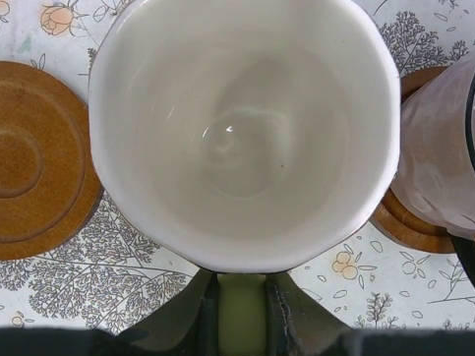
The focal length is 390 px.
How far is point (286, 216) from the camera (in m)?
0.117
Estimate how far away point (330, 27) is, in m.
0.103
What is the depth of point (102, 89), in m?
0.099
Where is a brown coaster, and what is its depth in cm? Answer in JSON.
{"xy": [13, 185], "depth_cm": 21.4}
